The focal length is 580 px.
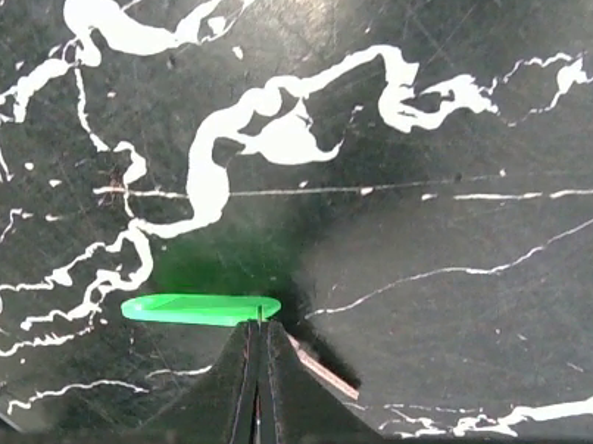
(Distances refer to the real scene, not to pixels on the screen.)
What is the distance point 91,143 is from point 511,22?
104 millimetres

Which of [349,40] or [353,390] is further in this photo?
[353,390]

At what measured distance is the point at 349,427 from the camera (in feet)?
0.265

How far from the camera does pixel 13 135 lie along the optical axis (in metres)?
0.156

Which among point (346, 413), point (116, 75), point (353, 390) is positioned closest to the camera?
point (346, 413)

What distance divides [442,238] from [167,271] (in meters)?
0.082

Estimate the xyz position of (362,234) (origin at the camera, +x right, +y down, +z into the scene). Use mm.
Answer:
(17, 3, 150)

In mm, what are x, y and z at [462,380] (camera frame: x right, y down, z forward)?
(50, 48, 173)

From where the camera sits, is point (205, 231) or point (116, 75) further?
point (205, 231)

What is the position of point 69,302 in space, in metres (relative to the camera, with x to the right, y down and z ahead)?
(-0.079, 0.028, 0.195)

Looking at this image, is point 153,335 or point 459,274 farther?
point 153,335

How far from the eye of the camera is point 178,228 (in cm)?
16.3

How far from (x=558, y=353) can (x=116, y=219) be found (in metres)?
0.129

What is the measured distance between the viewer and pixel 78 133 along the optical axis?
0.150 metres

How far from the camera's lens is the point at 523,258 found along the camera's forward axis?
14.3 cm

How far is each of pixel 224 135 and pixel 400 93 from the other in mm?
43

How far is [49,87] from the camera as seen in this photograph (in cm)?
14.4

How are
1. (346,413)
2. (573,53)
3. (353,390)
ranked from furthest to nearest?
1. (353,390)
2. (573,53)
3. (346,413)

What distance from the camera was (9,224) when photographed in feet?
0.584

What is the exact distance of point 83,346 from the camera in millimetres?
209

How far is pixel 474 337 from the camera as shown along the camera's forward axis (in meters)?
0.162

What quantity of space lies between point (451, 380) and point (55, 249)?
13.0 cm
